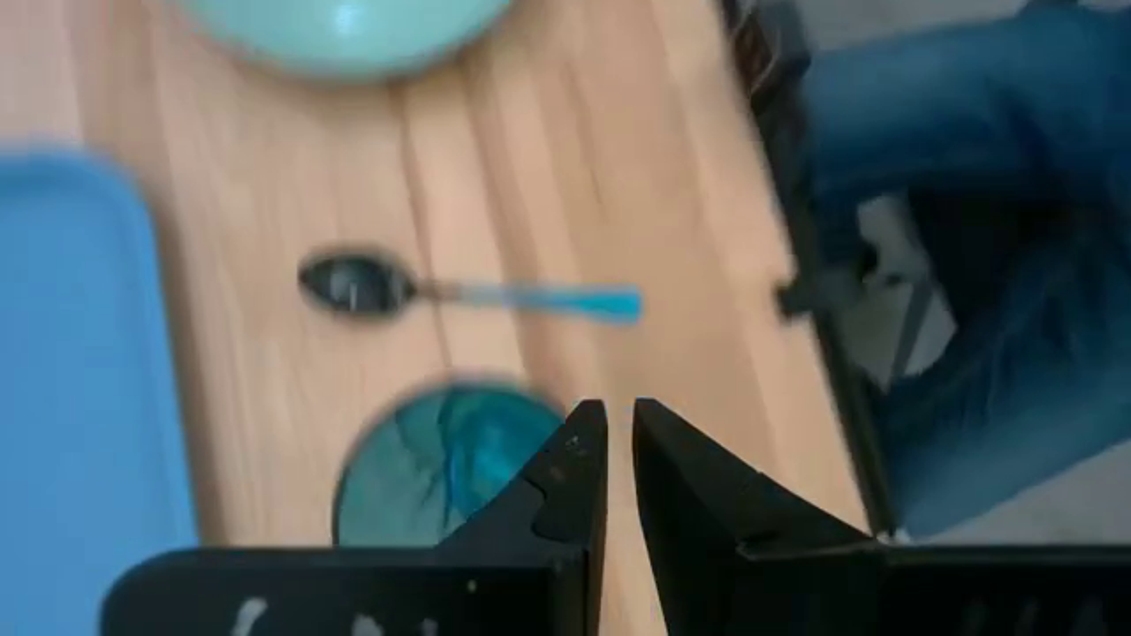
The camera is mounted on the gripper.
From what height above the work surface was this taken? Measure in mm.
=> 350
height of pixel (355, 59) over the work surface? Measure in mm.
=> 22
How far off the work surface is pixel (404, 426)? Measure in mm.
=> 0
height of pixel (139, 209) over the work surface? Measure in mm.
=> 18
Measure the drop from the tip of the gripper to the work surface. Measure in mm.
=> 240
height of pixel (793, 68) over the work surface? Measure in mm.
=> 45
